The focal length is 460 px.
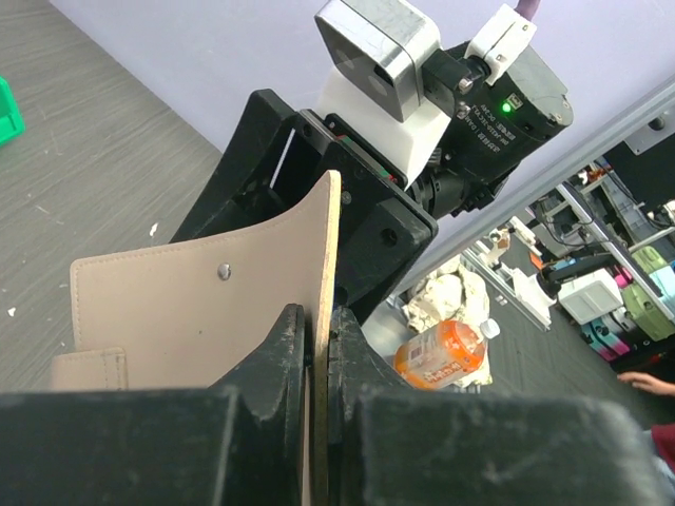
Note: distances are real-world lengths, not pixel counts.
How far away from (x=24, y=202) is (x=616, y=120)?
879 mm

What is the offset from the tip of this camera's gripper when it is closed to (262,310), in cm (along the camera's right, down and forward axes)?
(-2.0, 0.2, 1.7)

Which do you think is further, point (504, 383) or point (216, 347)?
point (504, 383)

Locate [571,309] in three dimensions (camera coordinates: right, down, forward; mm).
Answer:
(2260, 547, 4472)

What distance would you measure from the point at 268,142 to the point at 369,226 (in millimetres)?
59

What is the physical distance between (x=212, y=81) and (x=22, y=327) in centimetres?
55.5

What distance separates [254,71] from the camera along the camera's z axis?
82.1 cm

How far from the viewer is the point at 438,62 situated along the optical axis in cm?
16.6

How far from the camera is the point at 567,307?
4.474 m

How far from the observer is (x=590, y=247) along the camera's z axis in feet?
3.424

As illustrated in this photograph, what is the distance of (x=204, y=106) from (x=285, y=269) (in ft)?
2.672

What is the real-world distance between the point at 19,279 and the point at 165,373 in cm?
43.1

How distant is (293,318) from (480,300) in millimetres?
1008

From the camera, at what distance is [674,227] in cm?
430.9

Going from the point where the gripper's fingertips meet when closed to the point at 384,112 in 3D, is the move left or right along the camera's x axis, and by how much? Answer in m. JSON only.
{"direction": "right", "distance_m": 0.028}

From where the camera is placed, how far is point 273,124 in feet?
0.641

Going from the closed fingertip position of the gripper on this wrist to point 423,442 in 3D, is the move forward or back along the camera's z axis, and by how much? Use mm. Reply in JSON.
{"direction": "back", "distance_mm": 117}

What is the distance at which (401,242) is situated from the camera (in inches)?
6.98

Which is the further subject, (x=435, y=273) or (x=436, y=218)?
(x=435, y=273)

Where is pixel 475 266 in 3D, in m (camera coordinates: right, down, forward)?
(0.406, 0.039, 1.364)

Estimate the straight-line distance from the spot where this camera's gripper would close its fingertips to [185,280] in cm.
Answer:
6.8

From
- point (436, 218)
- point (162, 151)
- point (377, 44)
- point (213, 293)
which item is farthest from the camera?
point (162, 151)

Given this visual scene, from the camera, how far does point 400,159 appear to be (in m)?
0.198

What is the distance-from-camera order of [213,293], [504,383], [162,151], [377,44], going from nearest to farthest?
[377,44]
[213,293]
[162,151]
[504,383]

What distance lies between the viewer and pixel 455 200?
265mm

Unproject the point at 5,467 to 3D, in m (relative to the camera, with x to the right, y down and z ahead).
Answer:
(-0.022, 0.014, 0.030)

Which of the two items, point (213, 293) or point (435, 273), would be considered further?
point (435, 273)
